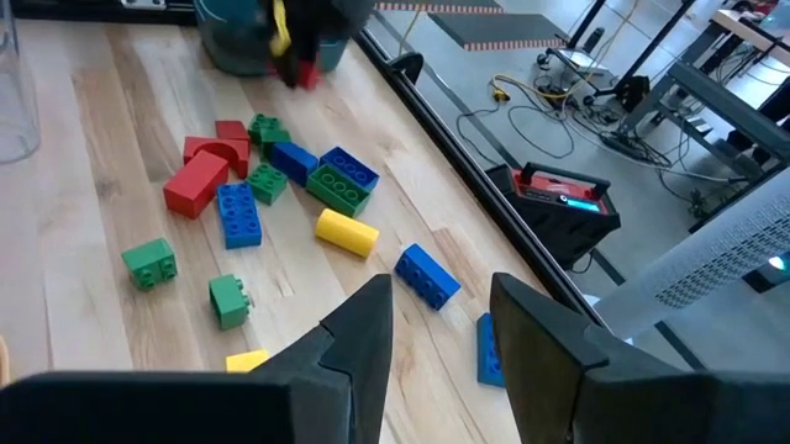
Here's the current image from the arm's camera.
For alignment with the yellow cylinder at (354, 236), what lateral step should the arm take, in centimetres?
From here, 5.6 cm to the left.
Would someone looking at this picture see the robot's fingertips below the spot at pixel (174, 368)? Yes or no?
No.
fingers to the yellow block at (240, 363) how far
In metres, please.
0.234 m from the fingertips.
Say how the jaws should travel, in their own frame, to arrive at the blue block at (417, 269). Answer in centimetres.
Go 0.6 cm to the right, 12.5 cm down and 25.9 cm forward.
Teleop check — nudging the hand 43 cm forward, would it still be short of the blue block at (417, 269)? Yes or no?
no
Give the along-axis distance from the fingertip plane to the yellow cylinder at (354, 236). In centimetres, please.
27.5 cm or so.
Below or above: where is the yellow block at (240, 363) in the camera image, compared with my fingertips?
In the camera image, the yellow block at (240, 363) is below the fingertips.
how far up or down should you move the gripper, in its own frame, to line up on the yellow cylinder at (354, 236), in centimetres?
Go 9.6 cm down.
